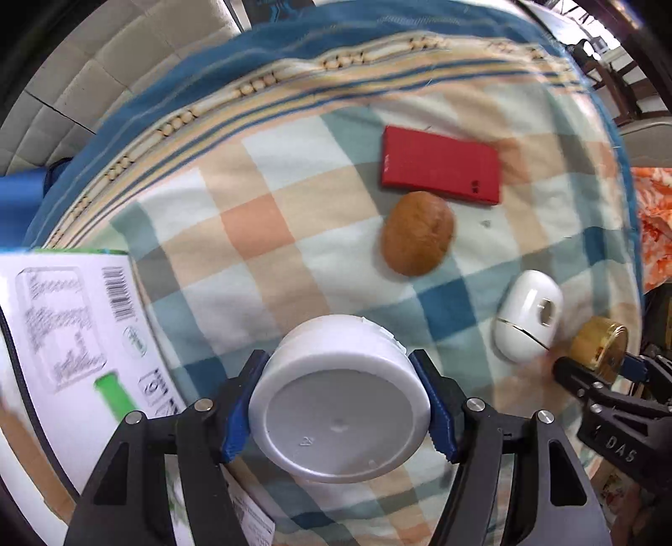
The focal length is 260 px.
[request] What distance is the white tub @ (338,401) from the camera at? Reply in plain English.
[reply] Somewhere near 7.6 centimeters.
[request] How wide is the brown nut @ (418,233) from the gripper's point of view? Reply in plain English.
[reply] Around 3.1 centimeters, I'd say.
[request] Where along the depth axis is the white oval case @ (528,316), counting from the camera? Reply in plain English.
[reply] Around 11.1 centimeters.
